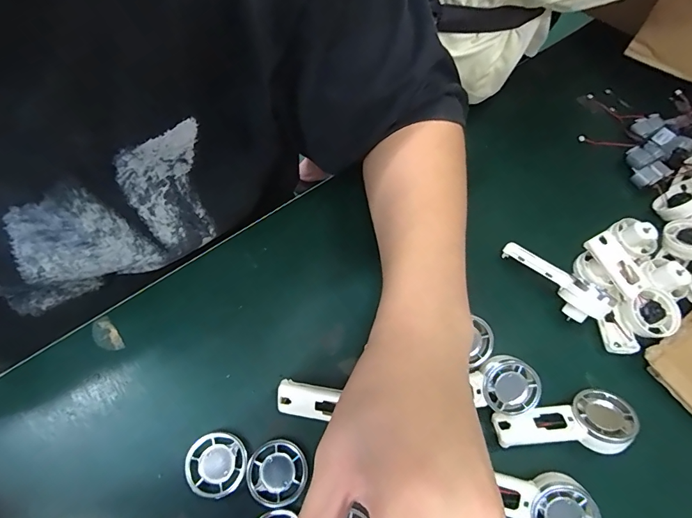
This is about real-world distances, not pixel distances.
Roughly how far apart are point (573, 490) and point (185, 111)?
34.3 cm

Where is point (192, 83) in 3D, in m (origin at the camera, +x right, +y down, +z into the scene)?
(-0.090, -0.103, 0.238)

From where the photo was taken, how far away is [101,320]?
12.12 inches

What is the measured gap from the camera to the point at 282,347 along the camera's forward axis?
0.313 m

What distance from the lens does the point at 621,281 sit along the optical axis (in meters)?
0.331

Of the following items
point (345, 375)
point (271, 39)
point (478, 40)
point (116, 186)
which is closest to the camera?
point (271, 39)

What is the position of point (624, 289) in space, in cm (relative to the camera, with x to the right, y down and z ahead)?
(22.5, 2.5, 33.1)

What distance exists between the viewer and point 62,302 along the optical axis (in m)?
0.340

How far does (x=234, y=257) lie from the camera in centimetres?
34.2

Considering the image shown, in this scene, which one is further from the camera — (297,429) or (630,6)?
(630,6)

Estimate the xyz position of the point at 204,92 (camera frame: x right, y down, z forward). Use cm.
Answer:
(-8.8, -10.3, 25.0)

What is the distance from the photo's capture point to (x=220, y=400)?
291 millimetres

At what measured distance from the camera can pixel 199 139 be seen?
29.0 cm

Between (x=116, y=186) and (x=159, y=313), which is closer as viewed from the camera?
(x=116, y=186)

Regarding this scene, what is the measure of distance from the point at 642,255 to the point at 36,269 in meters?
0.474

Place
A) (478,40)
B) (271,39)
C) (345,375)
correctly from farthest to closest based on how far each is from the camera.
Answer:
(478,40), (345,375), (271,39)

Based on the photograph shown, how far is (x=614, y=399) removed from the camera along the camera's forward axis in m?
0.289

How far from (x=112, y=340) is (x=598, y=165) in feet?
1.638

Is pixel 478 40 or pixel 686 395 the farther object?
pixel 478 40

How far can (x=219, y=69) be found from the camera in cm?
23.8

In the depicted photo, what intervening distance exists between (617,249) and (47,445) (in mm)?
452

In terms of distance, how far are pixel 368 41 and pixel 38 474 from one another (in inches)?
13.72

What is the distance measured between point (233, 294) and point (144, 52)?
0.182m
